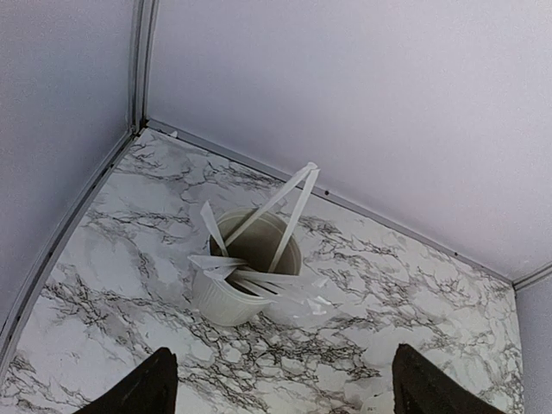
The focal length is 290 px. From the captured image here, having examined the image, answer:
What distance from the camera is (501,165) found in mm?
460

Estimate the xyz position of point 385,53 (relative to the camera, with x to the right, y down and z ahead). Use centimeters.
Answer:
(15.7, -23.8, 37.5)

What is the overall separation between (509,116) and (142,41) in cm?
65.0

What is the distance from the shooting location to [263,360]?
38.0cm

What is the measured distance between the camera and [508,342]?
1.893 ft

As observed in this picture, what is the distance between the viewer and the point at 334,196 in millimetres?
616

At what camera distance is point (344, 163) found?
558 millimetres

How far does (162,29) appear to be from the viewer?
1.315 feet

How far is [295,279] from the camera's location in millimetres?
267

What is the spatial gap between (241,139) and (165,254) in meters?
0.274

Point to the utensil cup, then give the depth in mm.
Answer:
(226, 304), 306 mm

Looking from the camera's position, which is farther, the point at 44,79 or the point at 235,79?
the point at 235,79

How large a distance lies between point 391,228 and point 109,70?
0.639 m

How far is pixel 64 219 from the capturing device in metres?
0.411

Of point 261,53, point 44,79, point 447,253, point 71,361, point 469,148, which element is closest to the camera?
point 44,79

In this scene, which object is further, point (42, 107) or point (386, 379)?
point (386, 379)

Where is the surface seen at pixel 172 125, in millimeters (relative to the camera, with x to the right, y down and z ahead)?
(-228, -183, 566)

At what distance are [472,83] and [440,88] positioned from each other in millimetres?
57
